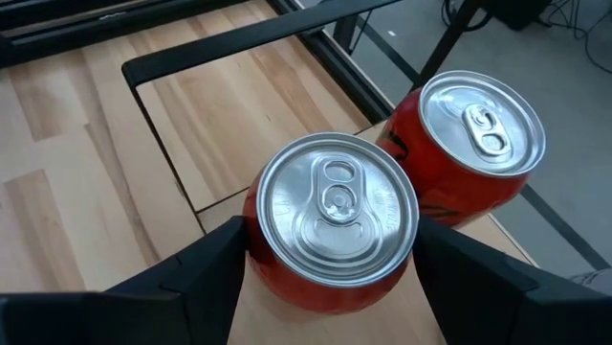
Horizontal move in the image needed to bring the red aluminium cola can @ (462, 137) to the red aluminium drink can @ (330, 212): left.
Along the image's vertical axis, the red aluminium drink can @ (330, 212) is displaced from the red aluminium cola can @ (462, 137) in this direction: down.
